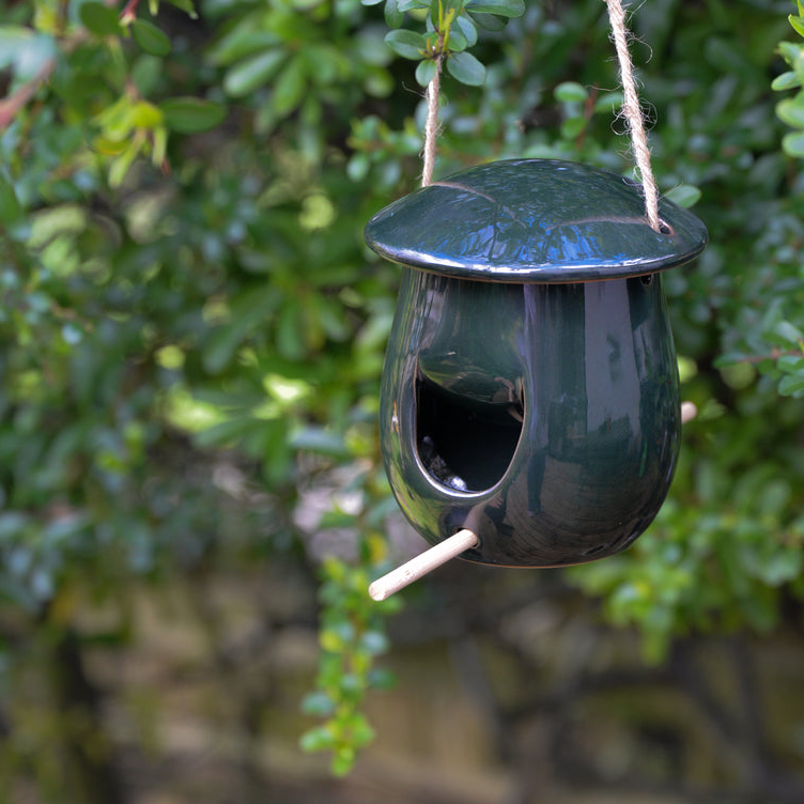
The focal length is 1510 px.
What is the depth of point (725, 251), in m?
0.87
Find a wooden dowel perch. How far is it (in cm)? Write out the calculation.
Position in the image: (422, 563)
Endpoints: (370, 594), (475, 534)
Size in the image = sqrt((475 - 370)^2 + (594 - 534)^2) = 121 px
Actual size: about 5.0 cm
Distance = focal length * actual size / size in the image = 1510 * 5.0 / 121 = 62.4 cm
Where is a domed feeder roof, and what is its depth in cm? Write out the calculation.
Position in the image: (532, 223)
Endpoints: (370, 223), (702, 227)
Size in the image = sqrt((702 - 370)^2 + (227 - 223)^2) = 332 px
Actual size: about 13.5 cm
Distance = focal length * actual size / size in the image = 1510 * 13.5 / 332 = 61.4 cm
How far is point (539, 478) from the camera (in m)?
0.63
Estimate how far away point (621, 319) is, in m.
0.65
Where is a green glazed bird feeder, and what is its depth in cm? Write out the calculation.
Position in the image: (532, 360)
Endpoints: (529, 563), (532, 159)
Size in the image = sqrt((532 - 529)^2 + (563 - 159)^2) = 404 px
Actual size: about 17.1 cm
Distance = focal length * actual size / size in the image = 1510 * 17.1 / 404 = 63.9 cm
